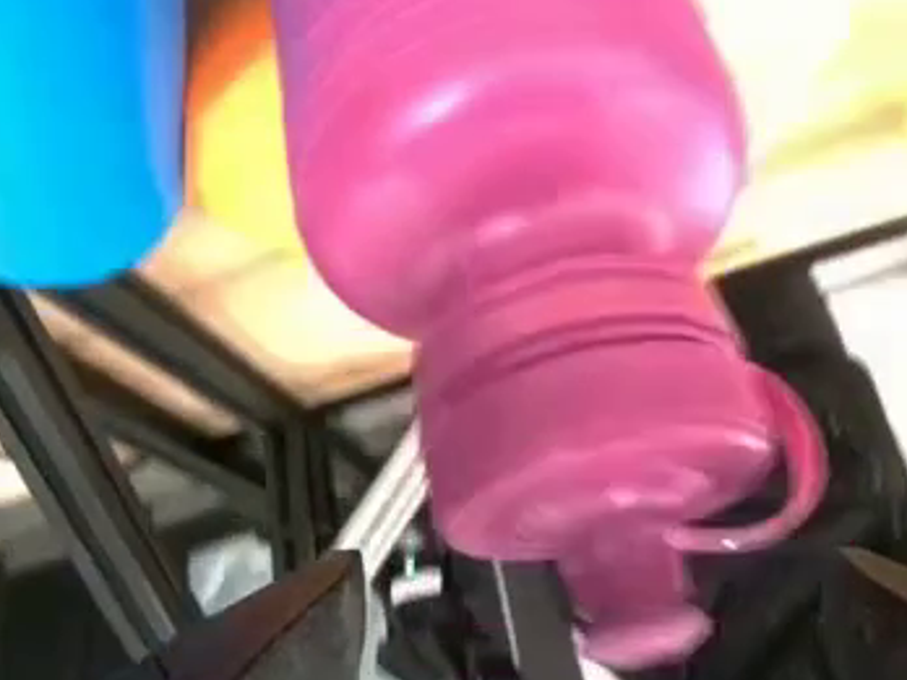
Input: Would the blue bottle seen at (9, 87) be in the half of this photo touching the neighbouring image if the neighbour went on the left?
Output: yes
Input: Tap the blue bottle seen at (9, 87) on its side nearest the pink bottle seen at (517, 243). Does it scoot left or right as the camera sees it?
Output: left
